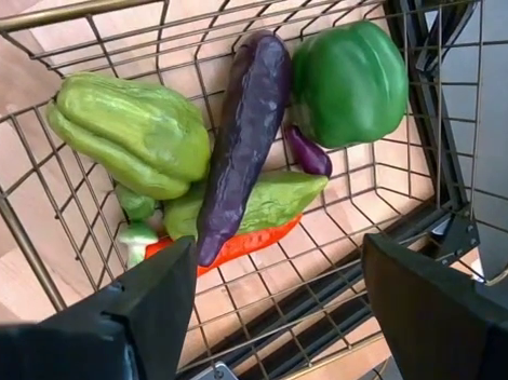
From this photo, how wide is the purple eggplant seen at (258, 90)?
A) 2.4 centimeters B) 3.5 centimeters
B
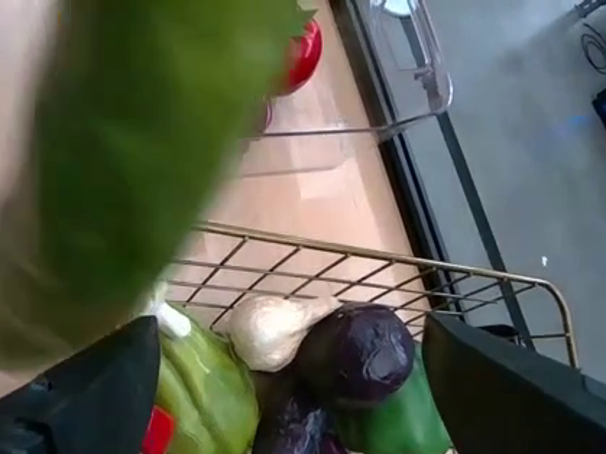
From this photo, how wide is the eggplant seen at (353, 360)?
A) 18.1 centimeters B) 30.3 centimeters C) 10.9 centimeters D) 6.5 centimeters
D
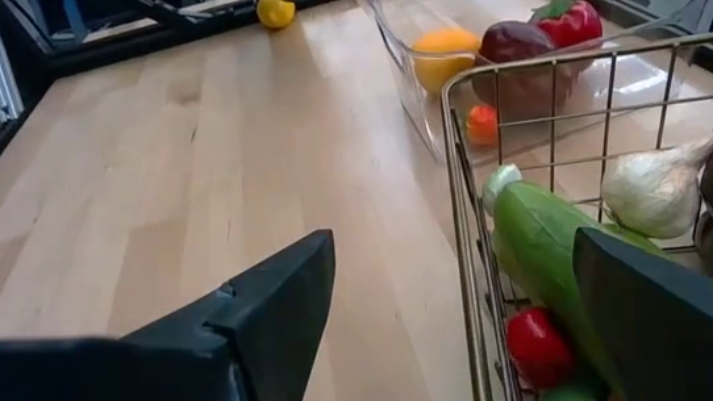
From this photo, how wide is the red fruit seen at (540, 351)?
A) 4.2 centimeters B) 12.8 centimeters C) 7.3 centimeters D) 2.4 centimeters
D
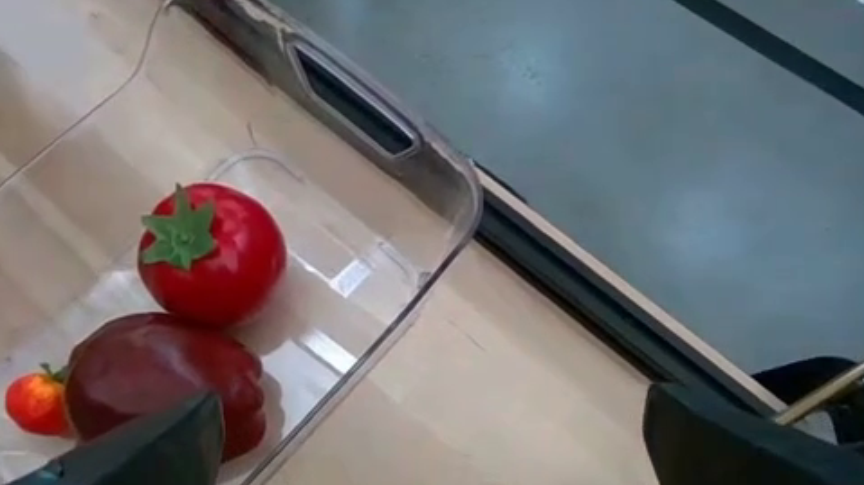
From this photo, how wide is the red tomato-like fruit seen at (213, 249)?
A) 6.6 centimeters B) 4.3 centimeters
A
